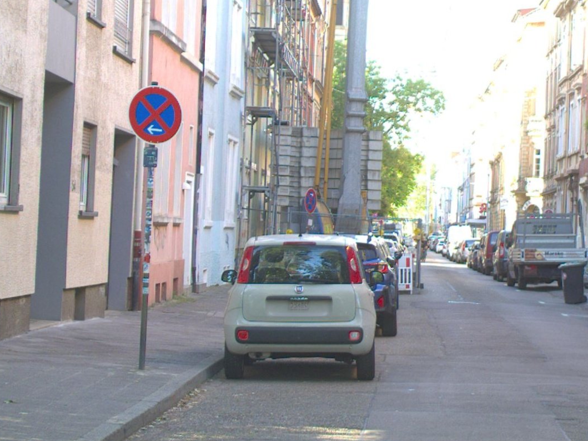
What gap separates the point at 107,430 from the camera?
45.6 feet

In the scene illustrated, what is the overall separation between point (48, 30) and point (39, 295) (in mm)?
3144

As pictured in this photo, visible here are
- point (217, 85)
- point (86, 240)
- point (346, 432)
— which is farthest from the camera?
point (217, 85)

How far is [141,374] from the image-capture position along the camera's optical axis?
18.6 metres

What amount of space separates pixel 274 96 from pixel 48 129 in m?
35.0

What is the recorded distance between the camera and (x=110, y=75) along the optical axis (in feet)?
89.7

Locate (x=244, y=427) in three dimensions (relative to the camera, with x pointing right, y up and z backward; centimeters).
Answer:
(-39, -164, -1520)

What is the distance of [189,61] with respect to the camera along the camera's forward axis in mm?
35044

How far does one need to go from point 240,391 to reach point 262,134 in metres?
34.2

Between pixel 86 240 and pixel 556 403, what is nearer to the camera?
pixel 556 403

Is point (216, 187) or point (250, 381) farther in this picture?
point (216, 187)

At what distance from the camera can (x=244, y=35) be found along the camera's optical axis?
149 ft

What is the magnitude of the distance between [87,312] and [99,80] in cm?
321

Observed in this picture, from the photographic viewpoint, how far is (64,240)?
84.9ft

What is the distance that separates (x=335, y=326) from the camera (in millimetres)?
19809

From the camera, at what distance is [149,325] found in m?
26.9

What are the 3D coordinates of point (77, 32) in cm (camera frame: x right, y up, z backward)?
(-282, 244, -2480)

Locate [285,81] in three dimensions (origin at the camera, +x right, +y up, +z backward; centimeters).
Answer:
(-26, 427, -5891)

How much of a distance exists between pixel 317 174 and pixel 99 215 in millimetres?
27640

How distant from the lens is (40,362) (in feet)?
62.6

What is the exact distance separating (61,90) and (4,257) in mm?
3453

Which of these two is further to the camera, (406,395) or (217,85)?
(217,85)

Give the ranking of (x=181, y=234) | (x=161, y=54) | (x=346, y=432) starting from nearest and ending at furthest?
(x=346, y=432)
(x=161, y=54)
(x=181, y=234)
